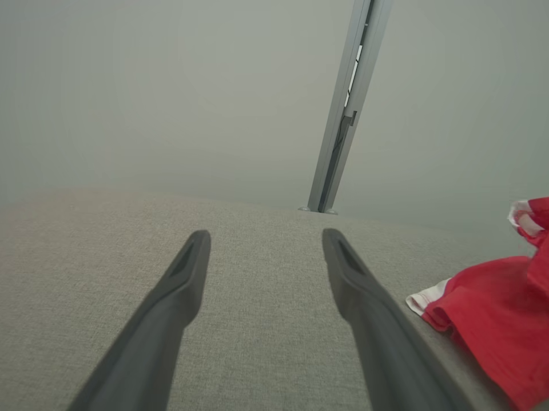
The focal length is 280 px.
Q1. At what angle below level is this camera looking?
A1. 26°.

